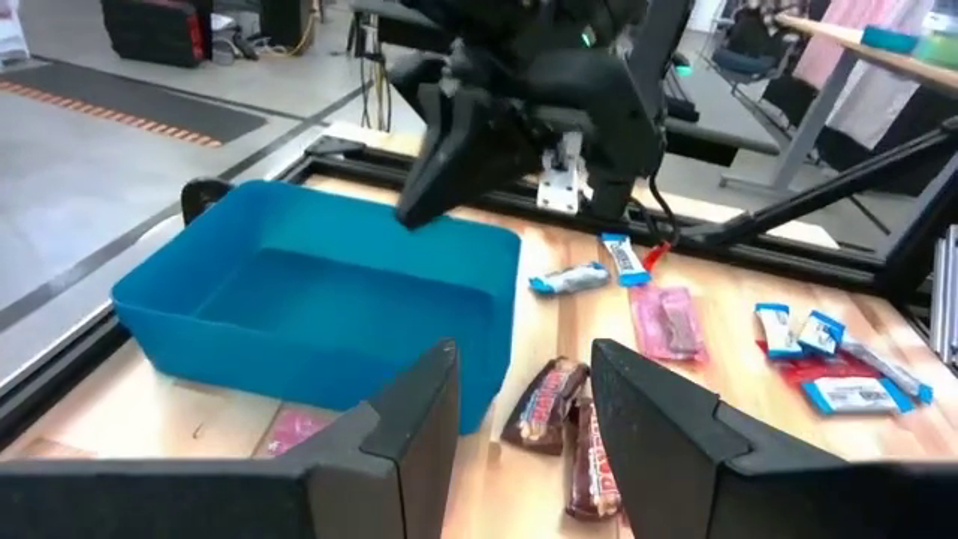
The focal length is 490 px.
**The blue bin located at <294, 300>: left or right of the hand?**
From what I can see, left.

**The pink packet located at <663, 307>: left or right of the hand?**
That's right.

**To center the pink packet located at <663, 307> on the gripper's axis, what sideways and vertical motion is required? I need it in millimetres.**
The gripper should go 169 mm to the right and 142 mm down.

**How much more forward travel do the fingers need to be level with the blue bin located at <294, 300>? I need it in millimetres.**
Around 284 mm to go.

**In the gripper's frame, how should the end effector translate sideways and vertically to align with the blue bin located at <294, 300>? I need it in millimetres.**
Aligning the claw with the blue bin located at <294, 300> in the tool frame takes 173 mm to the left and 106 mm down.

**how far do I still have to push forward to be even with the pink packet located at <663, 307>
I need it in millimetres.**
It's 349 mm.

